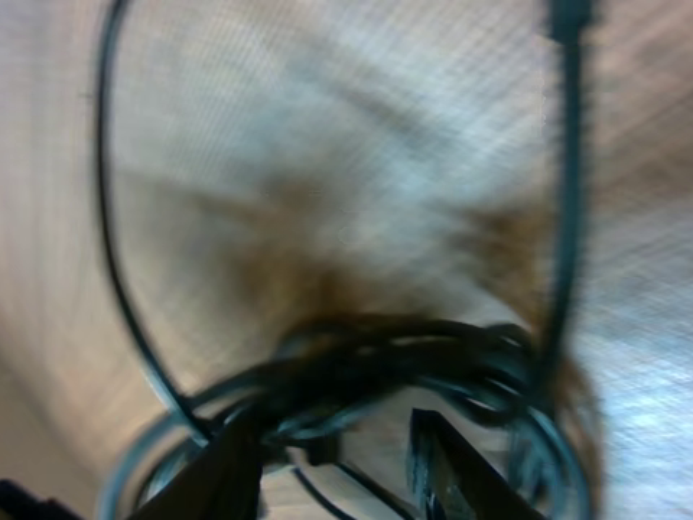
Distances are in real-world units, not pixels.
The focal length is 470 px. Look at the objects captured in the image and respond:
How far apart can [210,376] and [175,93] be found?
15.1 cm

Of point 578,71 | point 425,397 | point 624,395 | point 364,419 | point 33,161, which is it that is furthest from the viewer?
point 33,161

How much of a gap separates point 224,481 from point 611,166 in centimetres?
8.6

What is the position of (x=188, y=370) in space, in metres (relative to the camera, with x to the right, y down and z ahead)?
(-0.088, 0.062, 0.261)

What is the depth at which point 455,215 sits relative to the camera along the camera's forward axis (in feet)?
0.371

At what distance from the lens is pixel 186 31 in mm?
136

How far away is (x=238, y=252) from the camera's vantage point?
0.175 m

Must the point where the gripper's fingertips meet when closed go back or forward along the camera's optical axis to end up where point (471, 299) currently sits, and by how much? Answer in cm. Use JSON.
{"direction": "forward", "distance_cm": 2.7}

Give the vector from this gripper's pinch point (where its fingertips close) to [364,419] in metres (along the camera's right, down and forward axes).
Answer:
(0.008, 0.027, 0.085)

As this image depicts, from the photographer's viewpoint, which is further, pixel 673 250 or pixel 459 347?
pixel 459 347

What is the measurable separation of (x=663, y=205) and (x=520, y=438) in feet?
0.247

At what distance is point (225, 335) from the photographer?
0.704 ft

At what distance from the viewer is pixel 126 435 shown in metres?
0.433

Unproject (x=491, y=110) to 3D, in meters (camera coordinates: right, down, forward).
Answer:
(0.030, -0.031, 0.096)

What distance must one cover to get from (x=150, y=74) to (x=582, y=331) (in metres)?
0.151

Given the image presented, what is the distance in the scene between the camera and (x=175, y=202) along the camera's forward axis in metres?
0.185

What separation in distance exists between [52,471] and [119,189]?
0.713 metres

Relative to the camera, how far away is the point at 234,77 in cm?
13.4

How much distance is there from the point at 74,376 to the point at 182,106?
0.387 metres

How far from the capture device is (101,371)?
1.227 ft

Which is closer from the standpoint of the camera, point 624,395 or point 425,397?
point 624,395

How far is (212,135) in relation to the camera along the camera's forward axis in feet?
0.498

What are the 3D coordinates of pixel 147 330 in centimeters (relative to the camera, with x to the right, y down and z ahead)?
(-11.5, 4.1, 26.9)

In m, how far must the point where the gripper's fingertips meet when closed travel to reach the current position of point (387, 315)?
0.054

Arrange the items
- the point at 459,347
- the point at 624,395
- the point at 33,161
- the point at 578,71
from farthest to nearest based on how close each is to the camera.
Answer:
the point at 33,161 > the point at 459,347 > the point at 624,395 > the point at 578,71

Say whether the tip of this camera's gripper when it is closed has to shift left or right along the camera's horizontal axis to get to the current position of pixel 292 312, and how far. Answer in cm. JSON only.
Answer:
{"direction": "left", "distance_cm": 1.9}
